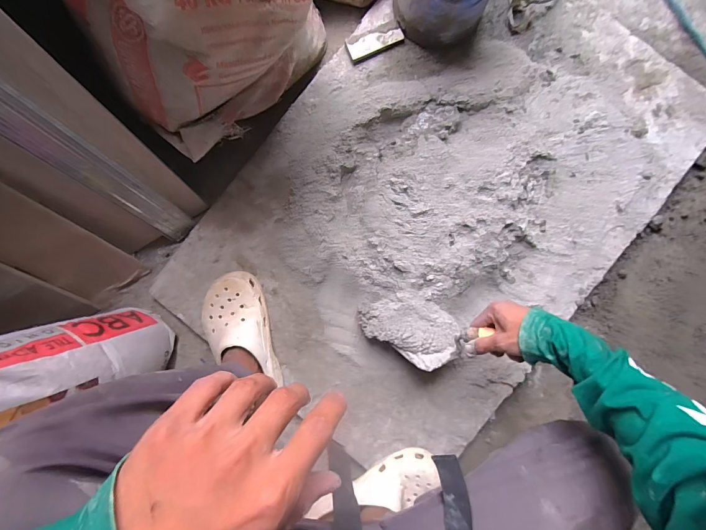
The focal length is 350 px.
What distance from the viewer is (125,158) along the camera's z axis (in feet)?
1.708

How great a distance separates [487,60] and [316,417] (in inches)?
26.52

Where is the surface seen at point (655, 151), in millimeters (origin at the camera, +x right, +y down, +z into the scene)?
(553, -207, 631)

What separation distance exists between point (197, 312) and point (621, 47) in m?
0.922

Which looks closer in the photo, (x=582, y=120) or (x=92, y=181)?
(x=92, y=181)

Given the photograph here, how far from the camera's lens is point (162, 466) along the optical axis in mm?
163

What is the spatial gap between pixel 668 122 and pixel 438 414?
67.9 centimetres

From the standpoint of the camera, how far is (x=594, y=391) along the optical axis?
0.377m

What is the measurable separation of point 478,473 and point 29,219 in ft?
2.355

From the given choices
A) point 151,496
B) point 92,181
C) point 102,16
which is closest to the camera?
point 151,496

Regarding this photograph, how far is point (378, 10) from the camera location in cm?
63.9

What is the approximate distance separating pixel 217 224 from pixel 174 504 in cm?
55.2

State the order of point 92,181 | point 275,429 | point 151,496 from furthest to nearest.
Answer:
point 92,181, point 275,429, point 151,496

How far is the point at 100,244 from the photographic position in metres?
0.597

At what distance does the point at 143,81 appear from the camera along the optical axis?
45.1 centimetres

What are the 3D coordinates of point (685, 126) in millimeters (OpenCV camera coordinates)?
(604, -251, 628)

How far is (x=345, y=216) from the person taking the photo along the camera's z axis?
620 millimetres

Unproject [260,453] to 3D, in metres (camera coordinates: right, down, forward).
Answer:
(-0.047, 0.096, 0.176)

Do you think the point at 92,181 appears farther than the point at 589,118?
No

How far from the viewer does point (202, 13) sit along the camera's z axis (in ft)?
1.309

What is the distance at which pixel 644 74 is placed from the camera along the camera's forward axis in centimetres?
63.2

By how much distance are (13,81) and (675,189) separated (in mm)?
1015

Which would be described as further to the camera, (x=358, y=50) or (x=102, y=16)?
(x=358, y=50)
